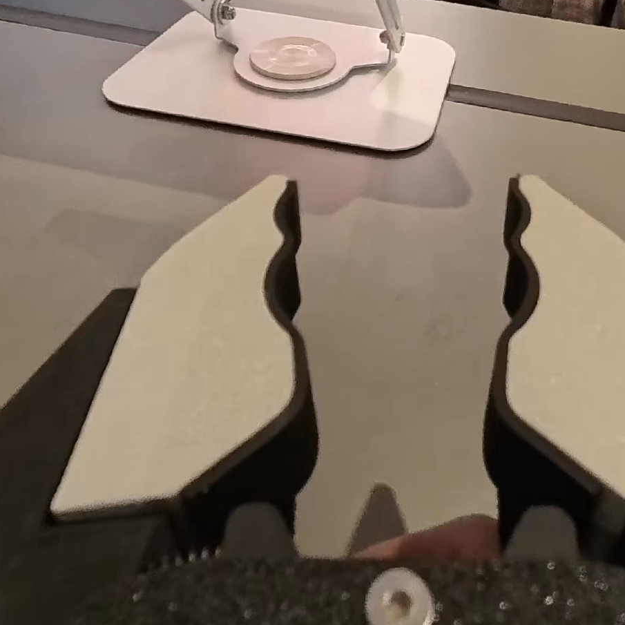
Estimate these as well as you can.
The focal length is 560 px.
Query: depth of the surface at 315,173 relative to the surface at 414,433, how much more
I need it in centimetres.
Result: 10.2 centimetres
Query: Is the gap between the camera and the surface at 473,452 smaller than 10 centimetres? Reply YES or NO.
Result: NO
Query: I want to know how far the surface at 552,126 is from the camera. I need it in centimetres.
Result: 34.2 centimetres
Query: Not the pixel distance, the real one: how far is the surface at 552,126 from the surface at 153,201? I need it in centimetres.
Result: 25.5 centimetres
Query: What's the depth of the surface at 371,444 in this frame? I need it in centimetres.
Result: 21.8 centimetres
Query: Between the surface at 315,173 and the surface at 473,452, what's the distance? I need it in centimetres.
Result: 18.2 centimetres
